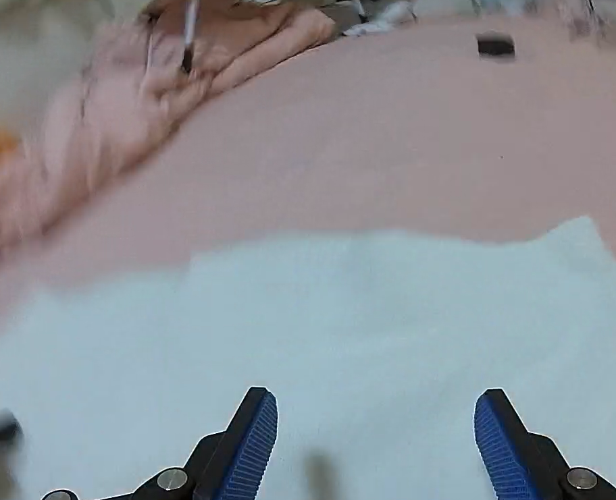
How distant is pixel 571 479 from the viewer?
2.42 inches

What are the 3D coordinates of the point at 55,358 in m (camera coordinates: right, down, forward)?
(-0.209, 0.080, 0.286)

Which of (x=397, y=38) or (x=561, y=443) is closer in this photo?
(x=561, y=443)

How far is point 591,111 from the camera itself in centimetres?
38.2

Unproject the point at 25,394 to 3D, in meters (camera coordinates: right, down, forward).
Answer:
(-0.231, 0.104, 0.261)

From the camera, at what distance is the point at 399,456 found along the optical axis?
151 mm

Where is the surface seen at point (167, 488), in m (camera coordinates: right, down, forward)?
(-0.030, 0.047, 0.071)

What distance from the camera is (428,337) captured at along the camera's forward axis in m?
0.195

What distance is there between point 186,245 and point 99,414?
18.3 cm

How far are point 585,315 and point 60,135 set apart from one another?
0.739 meters

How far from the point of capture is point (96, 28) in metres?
1.469

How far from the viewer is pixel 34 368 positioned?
283mm

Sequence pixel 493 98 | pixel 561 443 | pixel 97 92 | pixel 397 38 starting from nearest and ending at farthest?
pixel 561 443
pixel 493 98
pixel 97 92
pixel 397 38

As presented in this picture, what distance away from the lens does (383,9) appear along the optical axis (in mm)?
1218

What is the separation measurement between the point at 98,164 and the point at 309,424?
0.607 metres

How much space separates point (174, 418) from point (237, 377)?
43 millimetres

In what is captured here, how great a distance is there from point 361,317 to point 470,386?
2.89 inches

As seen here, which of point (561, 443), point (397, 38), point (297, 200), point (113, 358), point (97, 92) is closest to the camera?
point (561, 443)

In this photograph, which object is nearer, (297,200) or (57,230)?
(297,200)

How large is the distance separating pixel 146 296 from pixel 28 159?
554 millimetres

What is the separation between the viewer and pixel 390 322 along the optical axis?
0.693 feet

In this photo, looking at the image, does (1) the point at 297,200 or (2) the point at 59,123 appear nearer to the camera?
(1) the point at 297,200

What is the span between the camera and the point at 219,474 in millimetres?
78
